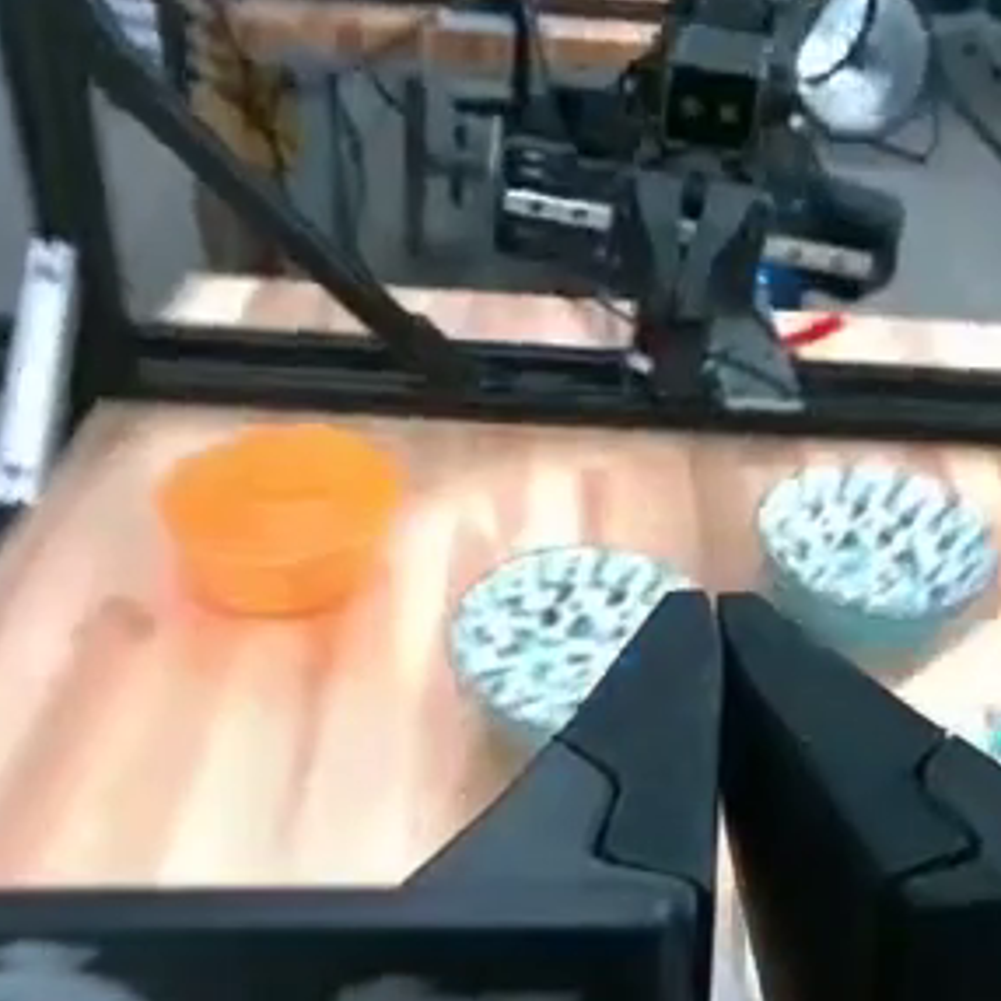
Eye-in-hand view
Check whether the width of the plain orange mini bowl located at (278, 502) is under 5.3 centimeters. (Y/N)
N.

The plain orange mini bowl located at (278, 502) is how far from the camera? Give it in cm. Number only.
60.6

